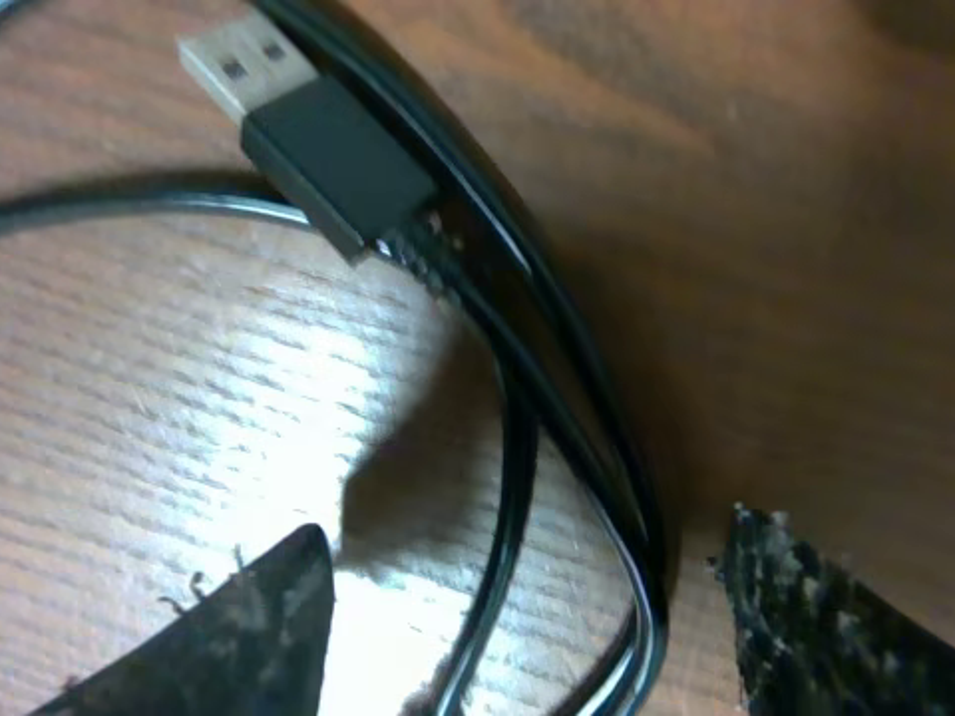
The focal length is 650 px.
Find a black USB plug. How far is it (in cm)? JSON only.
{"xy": [331, 158], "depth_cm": 8.2}
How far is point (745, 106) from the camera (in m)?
0.083
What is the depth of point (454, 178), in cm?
8.7
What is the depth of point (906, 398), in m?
0.089
